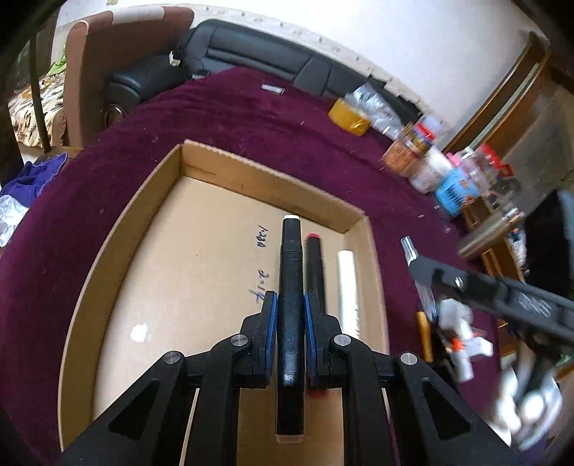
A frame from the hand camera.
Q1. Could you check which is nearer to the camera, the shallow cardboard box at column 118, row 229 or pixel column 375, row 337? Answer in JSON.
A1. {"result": "shallow cardboard box at column 118, row 229"}

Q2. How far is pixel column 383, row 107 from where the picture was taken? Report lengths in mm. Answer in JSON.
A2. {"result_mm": 1080}

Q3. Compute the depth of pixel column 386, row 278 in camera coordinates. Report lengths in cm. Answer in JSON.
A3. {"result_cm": 24.3}

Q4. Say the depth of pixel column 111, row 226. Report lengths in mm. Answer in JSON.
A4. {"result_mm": 134}

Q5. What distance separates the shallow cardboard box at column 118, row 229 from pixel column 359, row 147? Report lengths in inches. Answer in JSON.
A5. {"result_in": 18.2}

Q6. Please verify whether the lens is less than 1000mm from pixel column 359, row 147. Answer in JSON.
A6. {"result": true}

